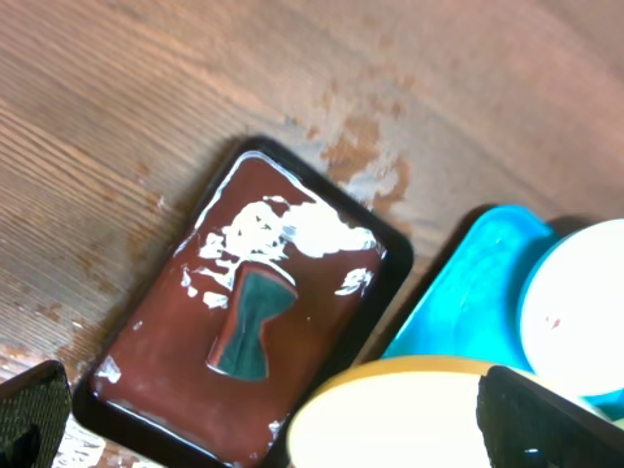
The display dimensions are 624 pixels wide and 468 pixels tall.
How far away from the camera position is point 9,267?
31.8 cm

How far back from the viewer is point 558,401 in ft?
0.257

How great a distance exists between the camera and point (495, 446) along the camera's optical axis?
0.301 feet

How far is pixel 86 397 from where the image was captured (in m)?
0.335

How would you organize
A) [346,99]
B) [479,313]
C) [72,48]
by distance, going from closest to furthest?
1. [72,48]
2. [346,99]
3. [479,313]

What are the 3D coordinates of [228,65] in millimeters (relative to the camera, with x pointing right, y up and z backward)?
(-73, 146, -360)

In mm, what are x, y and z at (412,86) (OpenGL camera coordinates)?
(95, 141, -414)

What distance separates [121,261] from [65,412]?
0.899 ft

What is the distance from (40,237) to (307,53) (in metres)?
0.277

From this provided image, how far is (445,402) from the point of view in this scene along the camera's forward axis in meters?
0.203

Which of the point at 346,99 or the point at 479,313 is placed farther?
the point at 479,313

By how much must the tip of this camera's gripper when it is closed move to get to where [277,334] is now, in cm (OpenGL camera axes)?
(-2.3, -5.8, -29.0)

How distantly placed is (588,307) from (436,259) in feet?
0.627

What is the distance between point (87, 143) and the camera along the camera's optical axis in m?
0.330

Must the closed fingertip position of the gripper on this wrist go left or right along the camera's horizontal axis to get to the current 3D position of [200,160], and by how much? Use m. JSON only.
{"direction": "left", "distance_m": 0.087}

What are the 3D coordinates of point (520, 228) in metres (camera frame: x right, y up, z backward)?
(0.214, 0.006, -0.455)

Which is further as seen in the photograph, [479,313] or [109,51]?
[479,313]

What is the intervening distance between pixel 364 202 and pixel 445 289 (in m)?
0.123

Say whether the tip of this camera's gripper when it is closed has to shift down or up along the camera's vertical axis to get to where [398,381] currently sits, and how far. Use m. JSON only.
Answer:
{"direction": "down", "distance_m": 0.036}

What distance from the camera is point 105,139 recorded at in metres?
0.334

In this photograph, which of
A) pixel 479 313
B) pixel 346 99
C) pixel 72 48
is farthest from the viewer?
pixel 479 313

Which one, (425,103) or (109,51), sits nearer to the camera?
(109,51)

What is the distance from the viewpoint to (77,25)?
0.322 m

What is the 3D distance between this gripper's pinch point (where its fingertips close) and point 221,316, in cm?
28.5

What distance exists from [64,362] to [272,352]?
178 mm

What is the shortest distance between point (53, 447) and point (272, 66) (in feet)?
1.136

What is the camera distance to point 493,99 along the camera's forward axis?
0.442m
